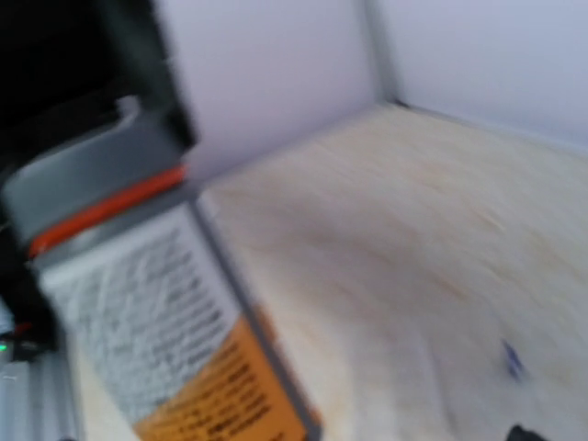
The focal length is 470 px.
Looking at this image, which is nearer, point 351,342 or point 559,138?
point 351,342

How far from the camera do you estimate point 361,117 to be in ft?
3.304

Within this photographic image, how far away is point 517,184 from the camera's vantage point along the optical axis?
1.882 ft

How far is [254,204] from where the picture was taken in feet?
2.365

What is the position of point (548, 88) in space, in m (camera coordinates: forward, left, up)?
(0.638, -0.389, 0.199)

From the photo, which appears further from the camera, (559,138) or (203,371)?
(559,138)

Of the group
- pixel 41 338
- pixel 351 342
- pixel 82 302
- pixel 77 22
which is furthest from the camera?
pixel 41 338

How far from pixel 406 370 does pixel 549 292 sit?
0.520 ft

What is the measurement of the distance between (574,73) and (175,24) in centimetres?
63.8

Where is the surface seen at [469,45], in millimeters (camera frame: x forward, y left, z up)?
(742, -308, 299)

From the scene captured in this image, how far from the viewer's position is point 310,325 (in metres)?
0.455

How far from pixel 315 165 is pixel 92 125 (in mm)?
628

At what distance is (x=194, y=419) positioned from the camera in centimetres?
10.8

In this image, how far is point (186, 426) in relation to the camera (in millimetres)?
108

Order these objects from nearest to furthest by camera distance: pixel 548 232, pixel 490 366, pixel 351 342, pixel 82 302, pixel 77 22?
pixel 82 302 → pixel 77 22 → pixel 490 366 → pixel 351 342 → pixel 548 232

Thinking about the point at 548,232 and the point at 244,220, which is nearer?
the point at 548,232

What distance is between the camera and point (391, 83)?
99.0 cm

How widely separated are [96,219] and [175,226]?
0.018 metres

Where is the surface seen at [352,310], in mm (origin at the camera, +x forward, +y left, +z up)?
(457, -62, -89)

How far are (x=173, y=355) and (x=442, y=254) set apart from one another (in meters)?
0.436

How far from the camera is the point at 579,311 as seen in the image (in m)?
0.371

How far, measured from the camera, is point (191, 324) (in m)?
0.107

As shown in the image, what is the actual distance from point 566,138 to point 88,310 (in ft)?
2.403
